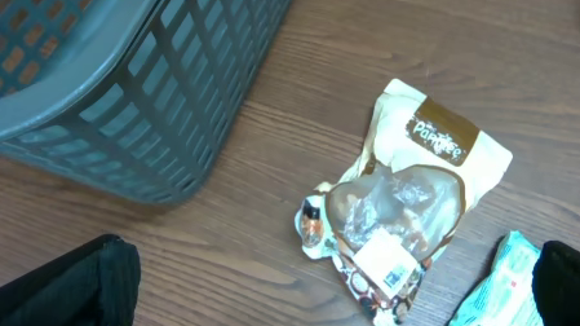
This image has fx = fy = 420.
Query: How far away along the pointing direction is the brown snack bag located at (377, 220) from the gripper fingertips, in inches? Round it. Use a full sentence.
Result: The along-axis distance from the fingertips to the brown snack bag located at (377, 220) works out to 9 in.
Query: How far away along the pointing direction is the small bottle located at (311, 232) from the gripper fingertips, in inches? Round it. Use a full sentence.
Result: The along-axis distance from the fingertips to the small bottle located at (311, 232) works out to 9 in.
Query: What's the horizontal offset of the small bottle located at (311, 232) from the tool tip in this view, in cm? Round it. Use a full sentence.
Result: Lining my fingers up with the small bottle located at (311, 232) takes a sideways move of 2 cm to the left.
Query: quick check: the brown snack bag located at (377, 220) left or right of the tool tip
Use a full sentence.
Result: To bring the tool in line with the brown snack bag located at (377, 220), nudge it right.
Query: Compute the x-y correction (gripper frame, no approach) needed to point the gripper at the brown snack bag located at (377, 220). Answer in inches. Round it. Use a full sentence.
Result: To center the brown snack bag located at (377, 220) on the tool axis, the gripper moves 2 in to the right and 7 in down.
